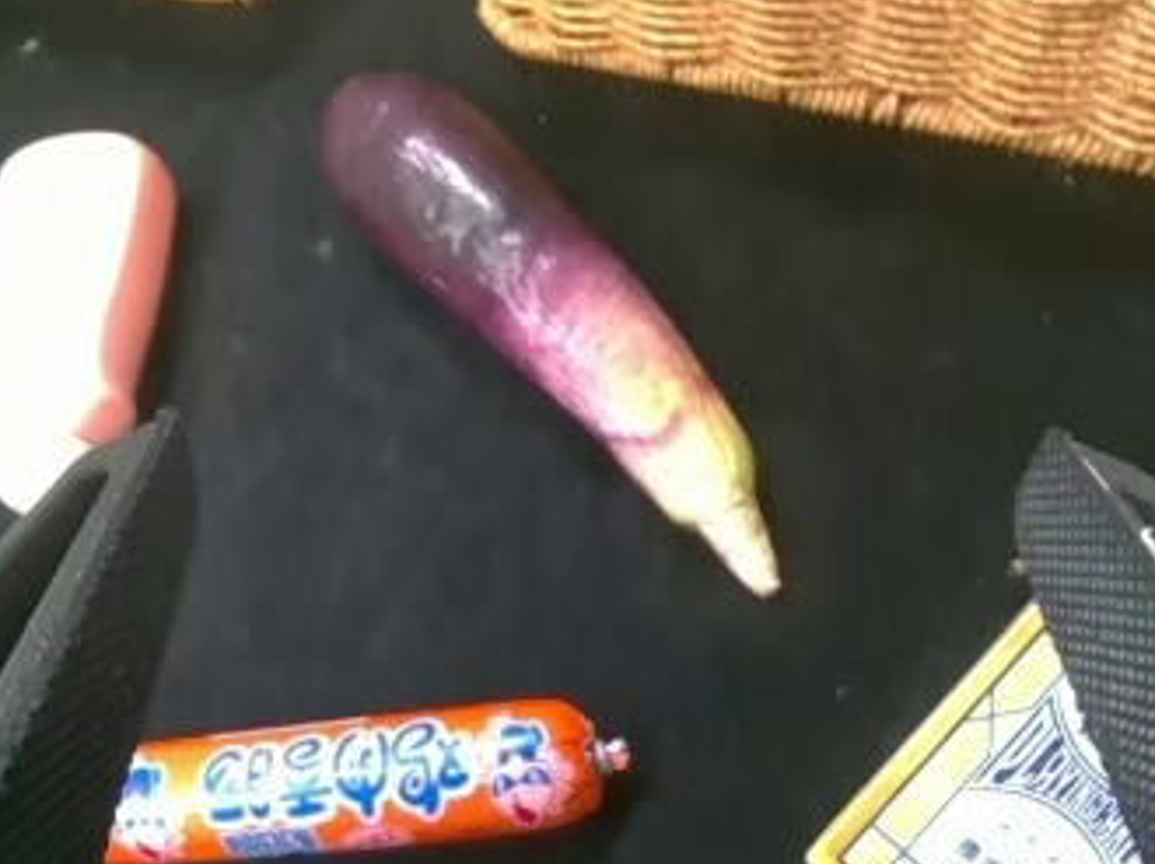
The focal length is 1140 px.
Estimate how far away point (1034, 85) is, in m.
0.253
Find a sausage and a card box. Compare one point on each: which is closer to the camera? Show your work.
Sausage: pixel (355, 792), depth ~ 24.3 cm
Card box: pixel (1002, 858), depth ~ 20.6 cm
Depths: 20.6 < 24.3
Answer: card box
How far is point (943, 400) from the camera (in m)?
0.255
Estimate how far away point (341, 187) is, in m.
0.294
